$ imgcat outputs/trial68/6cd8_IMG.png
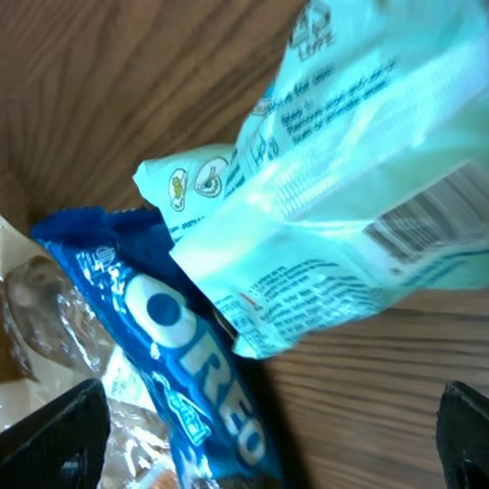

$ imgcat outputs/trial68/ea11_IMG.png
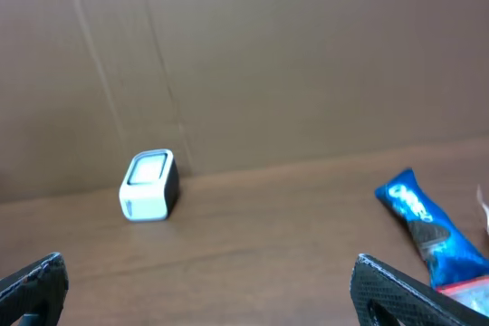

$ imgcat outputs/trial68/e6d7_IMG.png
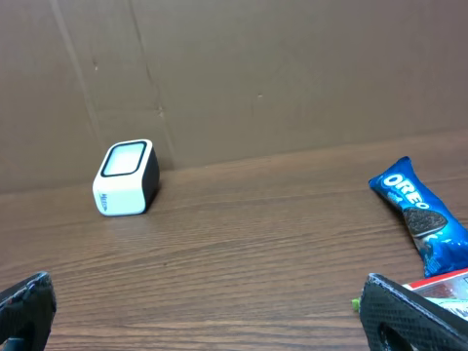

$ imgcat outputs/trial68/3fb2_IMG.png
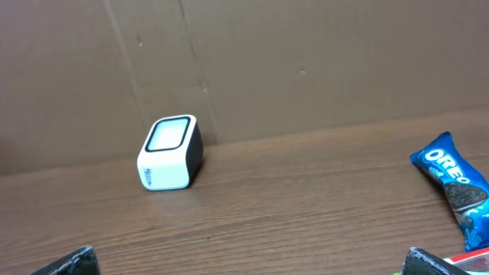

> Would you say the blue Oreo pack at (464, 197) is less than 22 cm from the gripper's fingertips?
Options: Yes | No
No
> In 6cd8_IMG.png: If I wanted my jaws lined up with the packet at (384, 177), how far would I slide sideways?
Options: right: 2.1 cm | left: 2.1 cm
right: 2.1 cm
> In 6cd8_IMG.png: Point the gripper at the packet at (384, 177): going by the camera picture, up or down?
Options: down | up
up
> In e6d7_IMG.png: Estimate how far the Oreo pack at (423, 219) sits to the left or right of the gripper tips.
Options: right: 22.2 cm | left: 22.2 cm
right: 22.2 cm
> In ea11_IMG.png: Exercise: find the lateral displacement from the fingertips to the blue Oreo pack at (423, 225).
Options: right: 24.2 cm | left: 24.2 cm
right: 24.2 cm
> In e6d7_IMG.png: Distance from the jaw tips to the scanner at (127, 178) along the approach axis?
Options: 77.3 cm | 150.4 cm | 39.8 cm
39.8 cm
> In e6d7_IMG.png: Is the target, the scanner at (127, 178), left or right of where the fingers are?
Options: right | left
left
